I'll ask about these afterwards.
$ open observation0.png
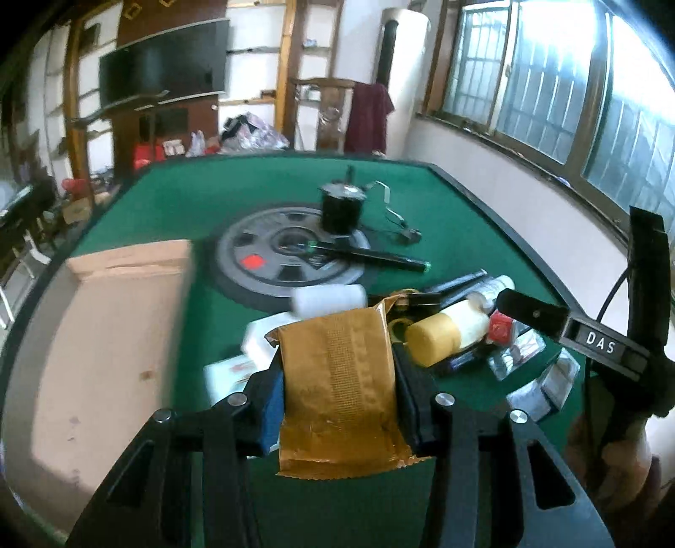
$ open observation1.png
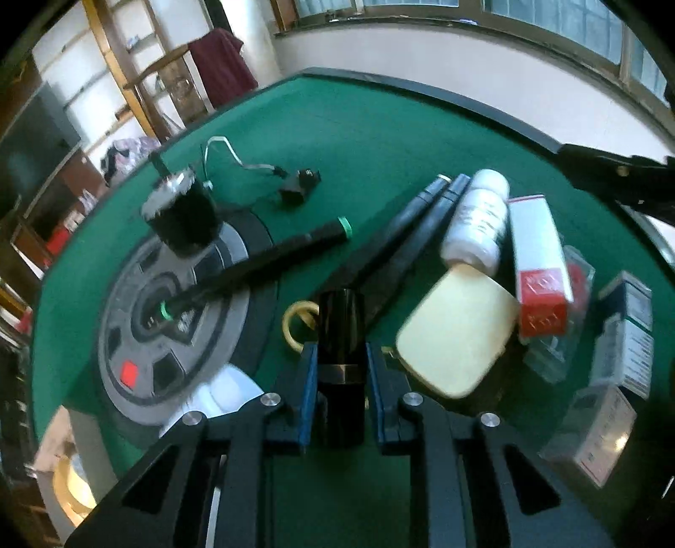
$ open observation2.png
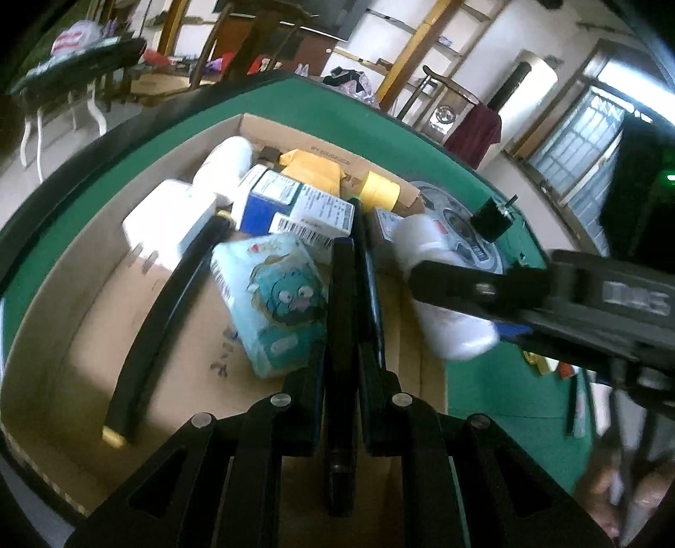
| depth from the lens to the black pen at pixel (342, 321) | 11cm |
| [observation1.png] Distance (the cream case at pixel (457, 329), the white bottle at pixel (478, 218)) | 6cm |
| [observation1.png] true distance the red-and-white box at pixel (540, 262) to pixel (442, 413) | 9cm |
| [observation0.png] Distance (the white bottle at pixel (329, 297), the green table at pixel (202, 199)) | 33cm |
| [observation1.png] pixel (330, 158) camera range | 23cm |
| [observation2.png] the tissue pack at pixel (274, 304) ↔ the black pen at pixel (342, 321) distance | 3cm |
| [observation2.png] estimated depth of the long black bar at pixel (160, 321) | 9cm |
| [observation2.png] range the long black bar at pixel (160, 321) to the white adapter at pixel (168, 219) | 5cm |
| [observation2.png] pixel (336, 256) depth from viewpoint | 13cm |
